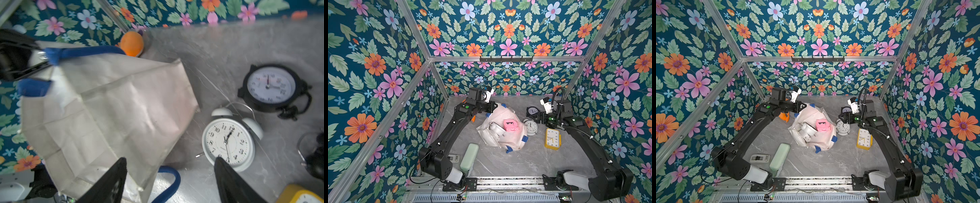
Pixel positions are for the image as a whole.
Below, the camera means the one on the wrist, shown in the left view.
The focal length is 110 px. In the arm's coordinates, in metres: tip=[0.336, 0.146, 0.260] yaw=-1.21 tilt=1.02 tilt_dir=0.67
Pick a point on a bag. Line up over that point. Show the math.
Bag: at (111, 109)
Where the gripper would land: (209, 163)
Offset right in the picture: about -0.091 m
Offset up in the picture: about 0.062 m
Picture right, in the arm's axes = (cos(yaw), sin(yaw)) = (cos(-1.21), sin(-1.21)) = (0.353, -0.936)
Picture up, in the arm's axes = (-sin(yaw), cos(yaw)) = (0.936, 0.353)
Move = offset right * picture right + offset up * picture up = -0.091 * (0.353, -0.936) + 0.062 * (0.936, 0.353) = (0.026, 0.107) m
Target = tip + move = (0.336, 0.146) + (0.026, 0.107) = (0.362, 0.253) m
Length of the move = sqrt(0.026^2 + 0.107^2) = 0.110 m
Already lined up (within 0.02 m)? 0.110 >= 0.02, so no
